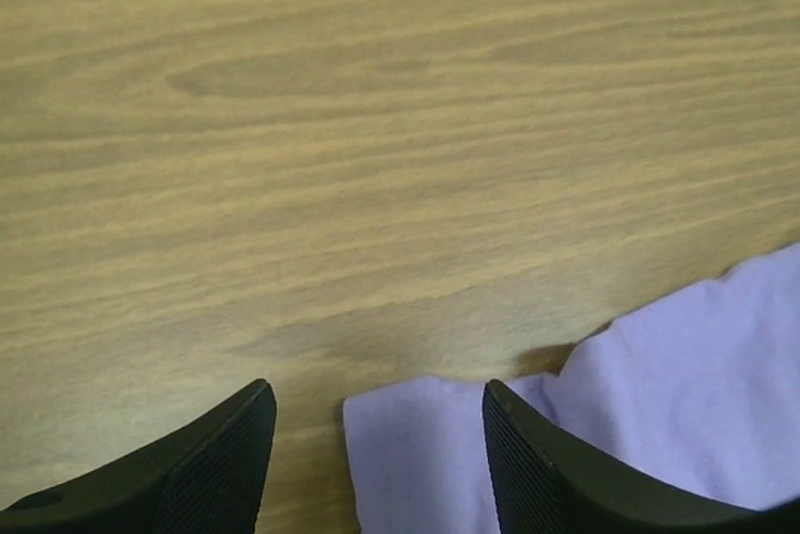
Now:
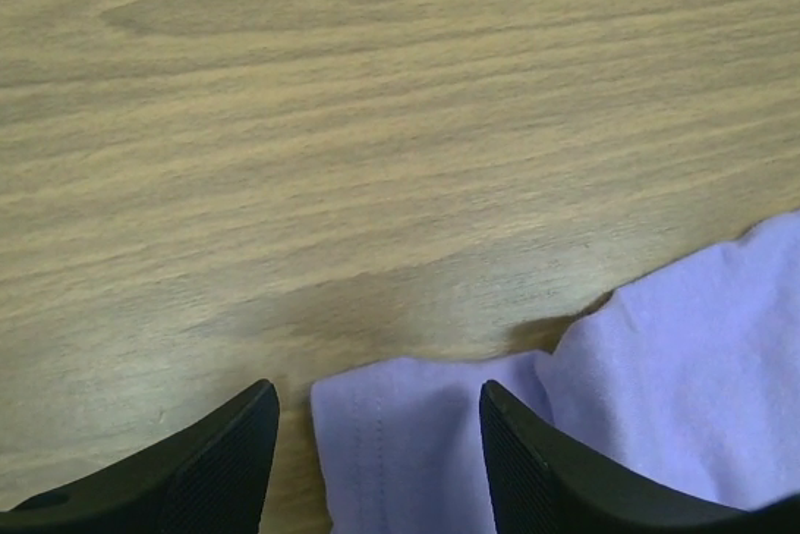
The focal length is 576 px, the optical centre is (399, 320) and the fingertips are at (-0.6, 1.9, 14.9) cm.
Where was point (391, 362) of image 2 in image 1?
[415, 381]
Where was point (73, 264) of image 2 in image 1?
[132, 290]
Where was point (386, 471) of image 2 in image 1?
[412, 479]
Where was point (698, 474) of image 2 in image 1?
[693, 484]
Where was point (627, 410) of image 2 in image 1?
[627, 419]
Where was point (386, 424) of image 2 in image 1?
[412, 436]
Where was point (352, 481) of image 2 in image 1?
[381, 489]
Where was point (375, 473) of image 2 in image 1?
[403, 480]
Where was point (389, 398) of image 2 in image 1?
[414, 412]
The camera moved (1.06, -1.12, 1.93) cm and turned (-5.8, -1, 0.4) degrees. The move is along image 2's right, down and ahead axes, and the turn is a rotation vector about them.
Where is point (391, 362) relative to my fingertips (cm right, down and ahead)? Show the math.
In image 1: (415, 381)
Lens distortion: small
Without the rotation = (415, 381) rotated by (5.8, 1, -0.4) degrees = (425, 322)
Shift in y = 322 - 362 = -40 px
Pixels from centre = 322 - 320 = 2 px
Depth = (focal length * move down - pixels from centre * move ahead) / shift = (576 * (-1.12) - 2 * 1.93) / (-40) = (-645.12 - 3.86) / (-40) = -648.98 / (-40) = 16.2 cm
Right of the camera = (x - centre x) * depth / focal length = (391 - 399) * 16.2 / 576 = -0.2 cm
Down from the camera = (y - centre y) * depth / focal length = (362 - 320) * 16.2 / 576 = 1.2 cm
Offset = (right, down, depth) - fingertips = (-0.2, 1.2, 16.2) - (-0.6, 1.9, 14.9) = (0.4, -0.7, 1.3) cm
Would the fingertips close on that exact spot? maybe
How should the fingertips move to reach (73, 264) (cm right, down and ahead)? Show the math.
In image 1: (132, 290)
Lens distortion: small
Without the rotation = (132, 290) rotated by (5.8, 1, -0.4) degrees = (141, 233)
Shift in x = 141 - 73 = 68 px
Pixels from centre = 141 - 399 = -258 px
Depth = (focal length * move right - pixels from centre * move ahead) / shift = (576 * 1.06 - (-258) * 1.93) / 68 = (610.56 - (-497.94)) / 68 = 1108.5 / 68 = 16.3 cm
Right of the camera = (x - centre x) * depth / focal length = (73 - 399) * 16.3 / 576 = -9.2 cm
Down from the camera = (y - centre y) * depth / focal length = (264 - 320) * 16.3 / 576 = -1.6 cm
Offset = (right, down, depth) - fingertips = (-9.2, -1.6, 16.3) - (-0.6, 1.9, 14.9) = (-8.6, -3.5, 1.4) cm
Would the fingertips close on that exact spot? no
